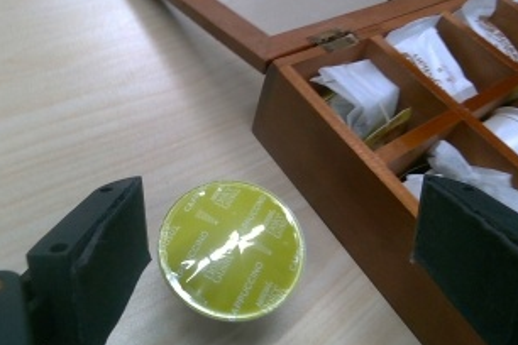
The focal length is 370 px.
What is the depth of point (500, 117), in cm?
18.6
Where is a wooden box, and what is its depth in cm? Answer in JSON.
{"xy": [346, 175], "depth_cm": 15.6}
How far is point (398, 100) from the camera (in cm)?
19.1
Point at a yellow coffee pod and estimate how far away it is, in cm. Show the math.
Position in the image: (231, 246)
Edges: (159, 251), (303, 251)
Size in pixels = 303 - 159 = 144 px
True size ≈ 5.2 cm
Depth = focal length · true size / size in pixels = 370 · 5.2 / 144 = 13.4 cm
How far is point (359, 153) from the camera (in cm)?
14.6
